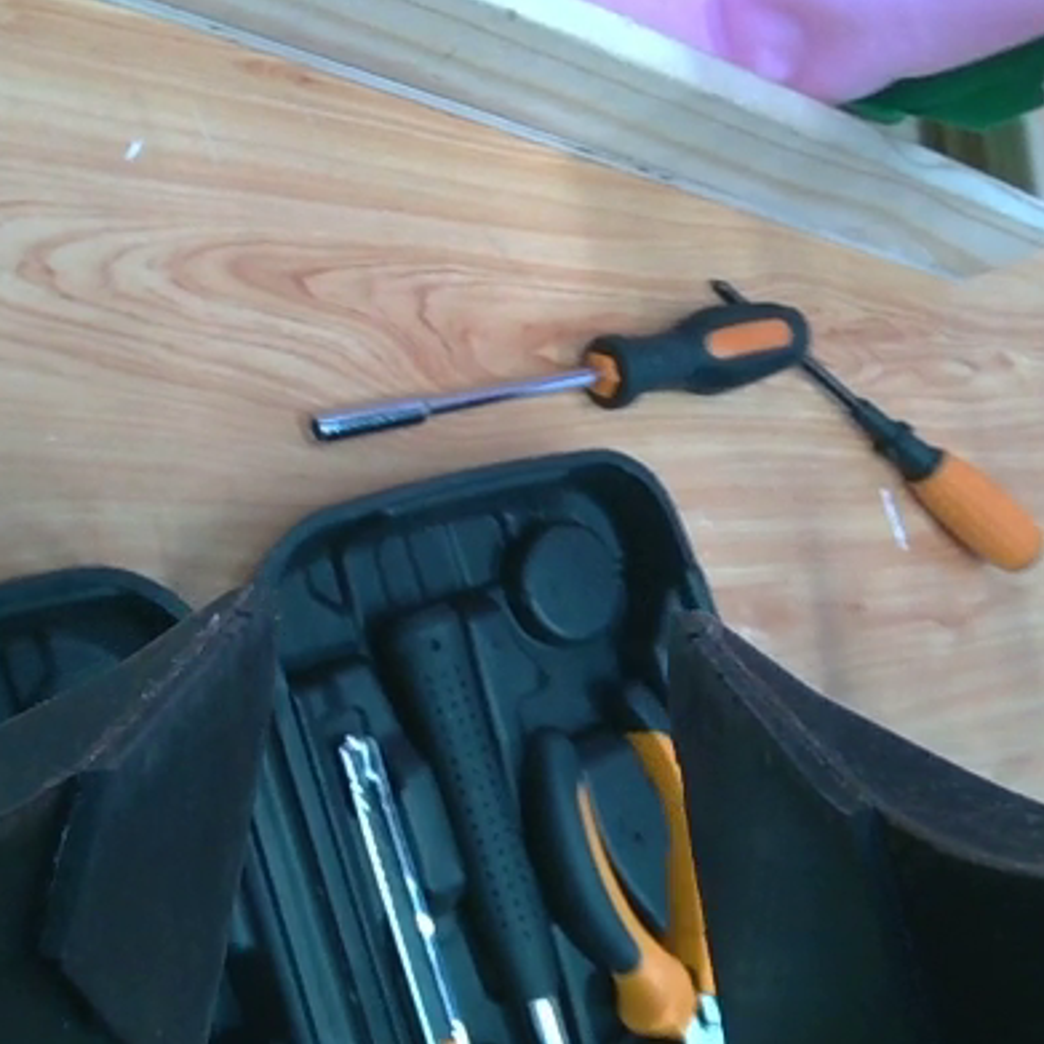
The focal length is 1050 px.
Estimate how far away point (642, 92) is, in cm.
34.2
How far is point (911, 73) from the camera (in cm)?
35.5
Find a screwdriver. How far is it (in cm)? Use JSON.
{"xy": [732, 343], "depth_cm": 35.5}
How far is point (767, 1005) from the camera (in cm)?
9.5
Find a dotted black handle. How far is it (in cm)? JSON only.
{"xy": [431, 658], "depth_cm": 27.7}
